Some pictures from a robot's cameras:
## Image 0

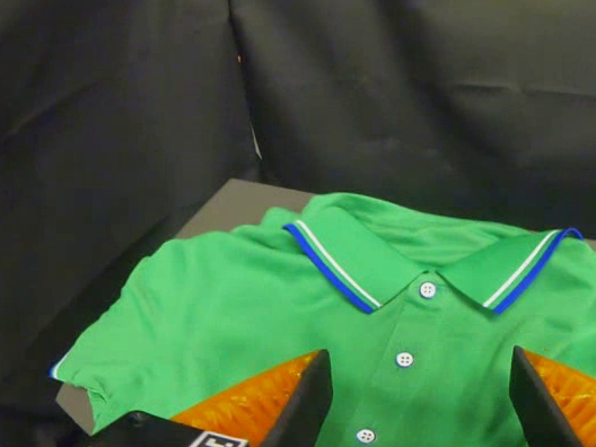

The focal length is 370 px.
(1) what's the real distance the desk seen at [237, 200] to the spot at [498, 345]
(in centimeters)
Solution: 26.7
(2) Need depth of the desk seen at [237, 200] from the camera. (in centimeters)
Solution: 35.3
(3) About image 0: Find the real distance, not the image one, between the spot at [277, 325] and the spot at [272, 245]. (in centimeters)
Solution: 6.3
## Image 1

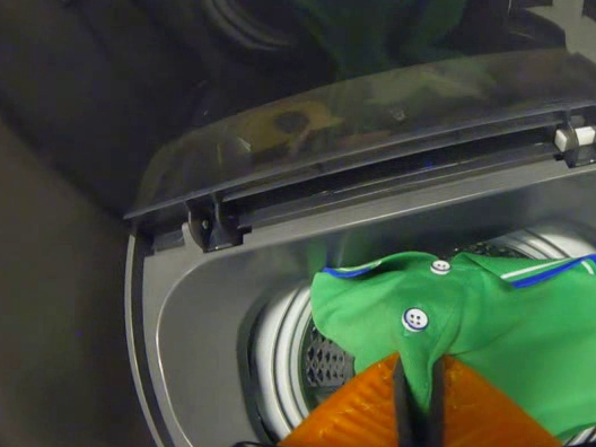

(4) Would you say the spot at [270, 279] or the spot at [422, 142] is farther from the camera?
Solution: spot at [270, 279]
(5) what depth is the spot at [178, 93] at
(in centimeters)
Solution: 15.7
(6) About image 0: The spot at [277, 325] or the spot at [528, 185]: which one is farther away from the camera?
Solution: spot at [528, 185]
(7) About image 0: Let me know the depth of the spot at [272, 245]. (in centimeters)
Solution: 24.9
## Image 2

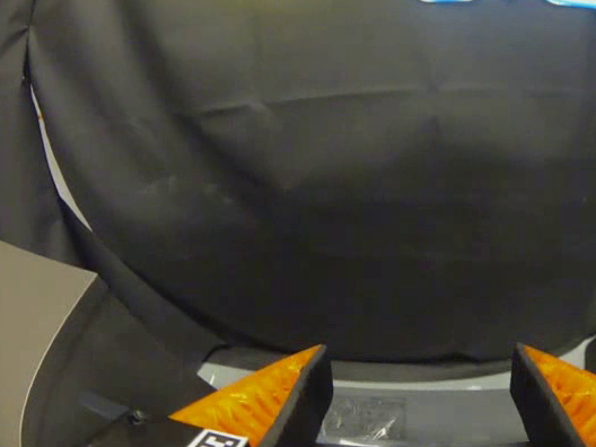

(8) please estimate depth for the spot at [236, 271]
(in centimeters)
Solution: 91.3
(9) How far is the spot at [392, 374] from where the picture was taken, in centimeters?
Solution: 102.4
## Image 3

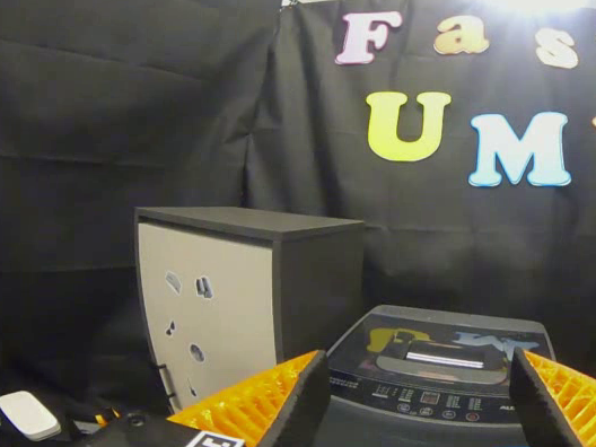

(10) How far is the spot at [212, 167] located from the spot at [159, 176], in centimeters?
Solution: 21.6
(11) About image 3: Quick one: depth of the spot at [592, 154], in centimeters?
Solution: 93.8
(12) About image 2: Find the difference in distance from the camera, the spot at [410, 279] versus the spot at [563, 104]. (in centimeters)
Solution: 31.7
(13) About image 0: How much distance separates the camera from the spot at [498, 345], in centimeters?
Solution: 16.4
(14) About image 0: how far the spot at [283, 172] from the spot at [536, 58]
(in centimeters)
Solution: 62.5
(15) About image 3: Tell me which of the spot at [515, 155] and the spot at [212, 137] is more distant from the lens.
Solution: spot at [212, 137]
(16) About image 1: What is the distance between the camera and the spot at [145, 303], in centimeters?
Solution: 23.4
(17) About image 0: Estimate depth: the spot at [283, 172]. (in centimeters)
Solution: 88.2
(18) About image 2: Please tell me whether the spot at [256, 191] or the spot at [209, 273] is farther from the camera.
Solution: spot at [209, 273]
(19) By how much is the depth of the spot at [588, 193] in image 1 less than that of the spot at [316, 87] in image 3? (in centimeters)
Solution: 123.6
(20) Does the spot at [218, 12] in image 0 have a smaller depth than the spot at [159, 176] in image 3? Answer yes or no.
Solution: Yes.
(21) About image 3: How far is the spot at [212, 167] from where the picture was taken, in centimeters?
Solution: 136.4
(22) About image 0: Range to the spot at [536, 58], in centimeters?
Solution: 51.7
